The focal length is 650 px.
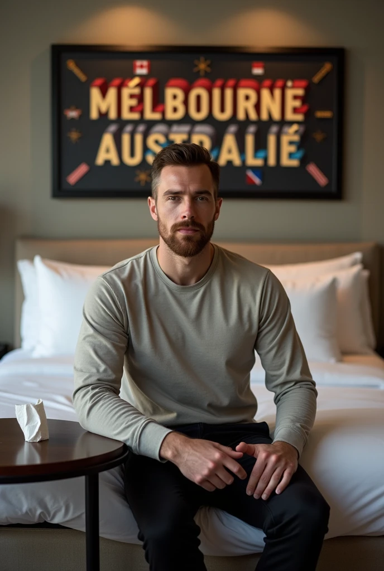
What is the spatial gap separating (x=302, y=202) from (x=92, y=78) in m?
1.32

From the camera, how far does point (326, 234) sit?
361 cm

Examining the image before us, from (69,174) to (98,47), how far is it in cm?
69

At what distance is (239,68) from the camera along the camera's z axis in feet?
11.5

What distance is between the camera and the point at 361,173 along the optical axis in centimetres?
358

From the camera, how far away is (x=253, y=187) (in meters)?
3.57

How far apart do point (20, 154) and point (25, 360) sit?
48.9 inches

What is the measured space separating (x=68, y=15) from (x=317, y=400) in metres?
2.45

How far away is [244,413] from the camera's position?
74.6 inches

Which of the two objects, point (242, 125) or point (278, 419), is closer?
point (278, 419)

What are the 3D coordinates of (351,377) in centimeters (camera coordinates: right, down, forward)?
(66, 38, 271)

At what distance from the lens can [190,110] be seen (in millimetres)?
3512

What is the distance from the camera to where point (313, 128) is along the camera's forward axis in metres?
3.55

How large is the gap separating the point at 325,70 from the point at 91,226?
1520 mm

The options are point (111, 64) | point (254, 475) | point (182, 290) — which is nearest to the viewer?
point (254, 475)

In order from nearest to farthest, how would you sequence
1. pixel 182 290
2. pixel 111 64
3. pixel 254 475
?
pixel 254 475 < pixel 182 290 < pixel 111 64

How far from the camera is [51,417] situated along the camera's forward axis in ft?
7.02

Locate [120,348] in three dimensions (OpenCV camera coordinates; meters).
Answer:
(-0.19, 0.17, 1.78)

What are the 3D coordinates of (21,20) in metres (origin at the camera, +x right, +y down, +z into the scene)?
(-0.92, -1.43, 3.51)

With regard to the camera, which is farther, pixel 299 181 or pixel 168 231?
pixel 299 181

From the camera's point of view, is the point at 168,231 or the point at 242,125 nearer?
the point at 168,231

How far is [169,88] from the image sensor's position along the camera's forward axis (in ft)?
11.5

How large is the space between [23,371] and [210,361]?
1269mm
